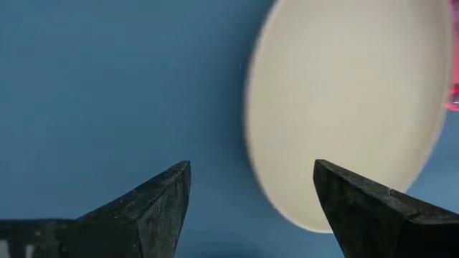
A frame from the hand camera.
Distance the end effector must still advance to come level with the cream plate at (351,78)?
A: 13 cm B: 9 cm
B
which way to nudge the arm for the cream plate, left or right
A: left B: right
B
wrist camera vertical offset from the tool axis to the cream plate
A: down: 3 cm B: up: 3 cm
B
